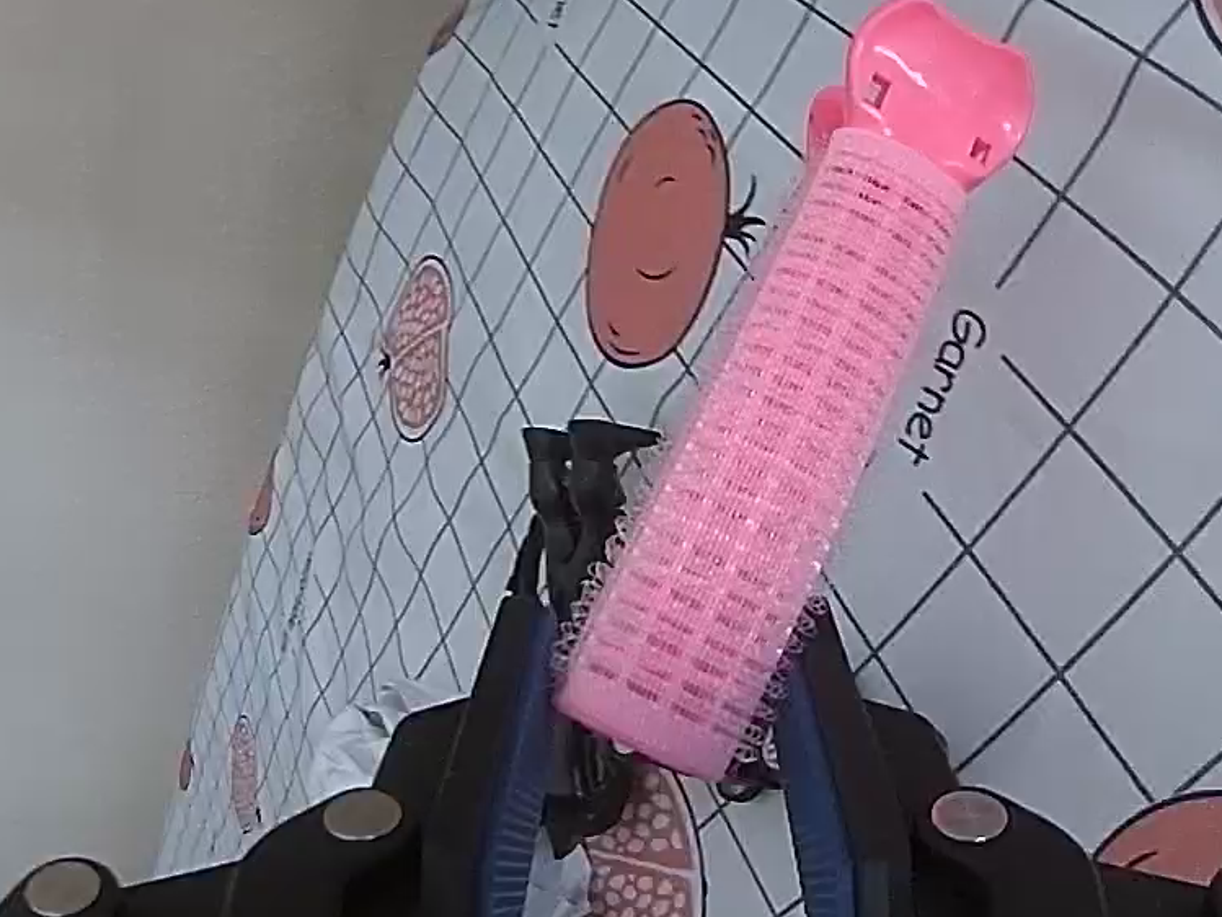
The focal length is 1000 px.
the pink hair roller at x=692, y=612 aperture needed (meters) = 0.021
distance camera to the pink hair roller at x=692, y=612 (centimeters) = 10.2
